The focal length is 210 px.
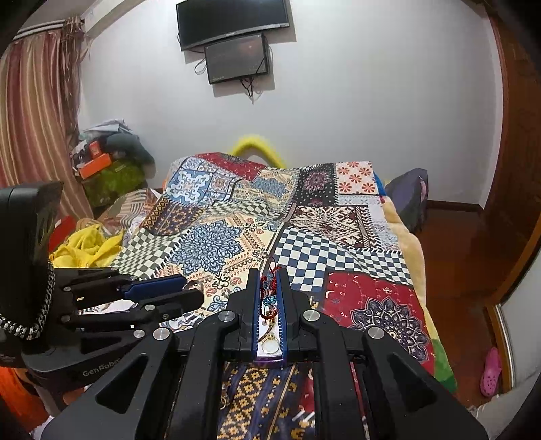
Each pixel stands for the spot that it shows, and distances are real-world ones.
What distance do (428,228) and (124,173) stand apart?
2.368m

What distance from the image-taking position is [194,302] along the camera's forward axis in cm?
15.0

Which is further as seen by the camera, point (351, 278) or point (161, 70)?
point (161, 70)

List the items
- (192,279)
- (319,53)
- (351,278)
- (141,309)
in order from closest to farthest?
(141,309) < (351,278) < (192,279) < (319,53)

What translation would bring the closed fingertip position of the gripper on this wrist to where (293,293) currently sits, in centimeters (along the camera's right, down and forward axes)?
(1.3, -0.4, -3.5)

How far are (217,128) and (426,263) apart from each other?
5.309 feet

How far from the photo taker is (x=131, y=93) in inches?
48.05

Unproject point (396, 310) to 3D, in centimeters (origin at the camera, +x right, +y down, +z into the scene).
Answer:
(17.2, 11.2, 21.4)

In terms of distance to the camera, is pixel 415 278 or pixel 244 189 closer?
pixel 415 278

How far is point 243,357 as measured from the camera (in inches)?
2.58

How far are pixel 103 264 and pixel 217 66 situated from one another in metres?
1.238

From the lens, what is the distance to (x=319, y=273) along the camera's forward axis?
29.3cm

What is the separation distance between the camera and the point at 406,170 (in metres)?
1.206

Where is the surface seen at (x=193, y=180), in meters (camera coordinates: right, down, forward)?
(-0.220, -0.136, 0.627)

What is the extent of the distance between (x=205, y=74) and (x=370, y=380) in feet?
5.102

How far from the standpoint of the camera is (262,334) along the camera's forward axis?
0.689 ft

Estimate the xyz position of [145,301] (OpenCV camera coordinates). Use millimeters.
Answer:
(-83, 55, 123)

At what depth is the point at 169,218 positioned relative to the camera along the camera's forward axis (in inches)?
21.47

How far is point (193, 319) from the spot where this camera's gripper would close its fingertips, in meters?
0.183

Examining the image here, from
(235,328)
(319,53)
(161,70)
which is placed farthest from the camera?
(161,70)

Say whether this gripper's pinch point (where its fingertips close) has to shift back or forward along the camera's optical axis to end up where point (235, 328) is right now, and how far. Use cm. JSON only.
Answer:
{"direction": "back", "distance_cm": 5.6}

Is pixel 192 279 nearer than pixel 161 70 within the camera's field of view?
Yes

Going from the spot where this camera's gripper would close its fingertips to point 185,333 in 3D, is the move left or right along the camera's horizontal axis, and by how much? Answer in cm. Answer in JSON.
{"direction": "left", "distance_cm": 3.1}

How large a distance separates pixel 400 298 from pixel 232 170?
2.062ft

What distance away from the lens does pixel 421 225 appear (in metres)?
1.084

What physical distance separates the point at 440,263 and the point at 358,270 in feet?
3.720

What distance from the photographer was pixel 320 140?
1249 mm
